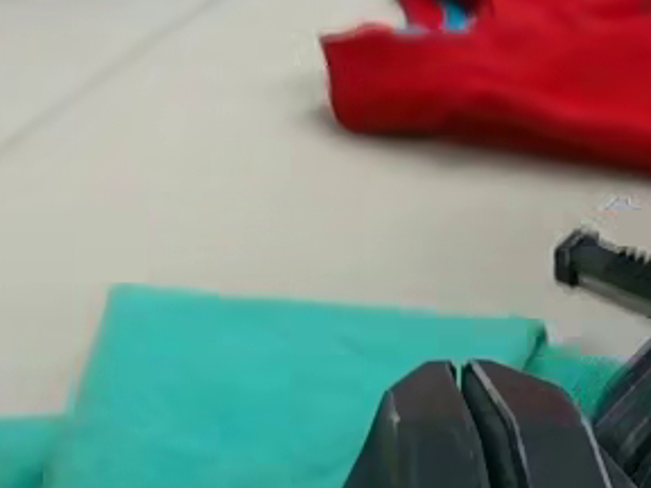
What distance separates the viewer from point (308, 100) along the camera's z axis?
367mm

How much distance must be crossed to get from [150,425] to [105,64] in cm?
23.6

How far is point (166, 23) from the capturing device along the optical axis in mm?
422

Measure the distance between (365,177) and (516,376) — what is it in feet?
0.78

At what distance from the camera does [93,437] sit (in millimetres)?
180

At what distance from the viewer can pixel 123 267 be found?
10.38 inches

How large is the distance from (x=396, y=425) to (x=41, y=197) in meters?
0.24

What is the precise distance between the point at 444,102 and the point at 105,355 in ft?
0.55

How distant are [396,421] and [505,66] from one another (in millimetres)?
282

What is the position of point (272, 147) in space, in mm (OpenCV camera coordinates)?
(-19, -35, 332)

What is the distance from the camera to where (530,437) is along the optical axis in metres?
0.07

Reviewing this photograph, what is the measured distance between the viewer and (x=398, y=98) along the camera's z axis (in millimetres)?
327

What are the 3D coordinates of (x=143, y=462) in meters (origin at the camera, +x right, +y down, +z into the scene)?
(-0.036, 0.043, 0.174)

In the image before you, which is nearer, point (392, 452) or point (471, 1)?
point (392, 452)

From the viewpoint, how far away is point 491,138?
13.10 inches

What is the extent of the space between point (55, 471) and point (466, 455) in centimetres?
12.6

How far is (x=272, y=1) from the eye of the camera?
1.488 feet

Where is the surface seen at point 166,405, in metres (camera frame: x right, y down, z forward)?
(-0.034, 0.035, 0.190)

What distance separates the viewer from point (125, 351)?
0.20 metres
